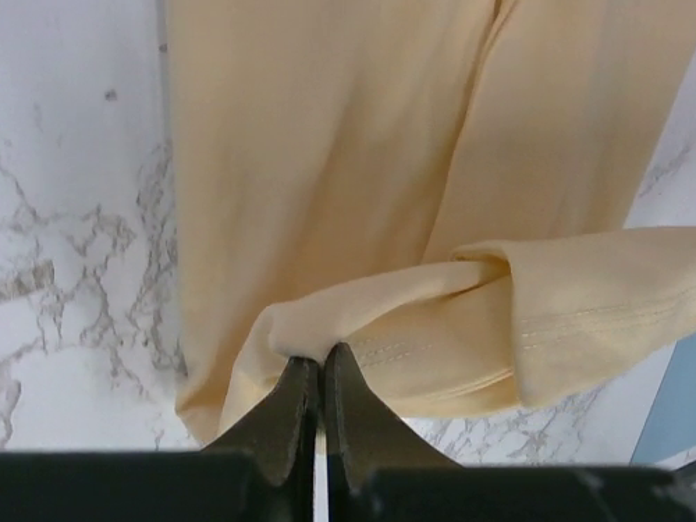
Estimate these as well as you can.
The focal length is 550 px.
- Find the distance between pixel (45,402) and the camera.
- It's about 7.9 in away.
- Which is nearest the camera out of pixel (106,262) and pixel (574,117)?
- The nearer one is pixel (106,262).
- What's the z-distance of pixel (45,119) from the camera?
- The camera is 6.4 in from pixel (45,119).
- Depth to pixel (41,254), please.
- 7.0 in.
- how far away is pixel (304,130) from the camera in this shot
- I'd say 8.0 in.
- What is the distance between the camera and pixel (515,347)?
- That's 7.1 in.
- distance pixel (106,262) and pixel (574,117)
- Best guess: 8.1 in.
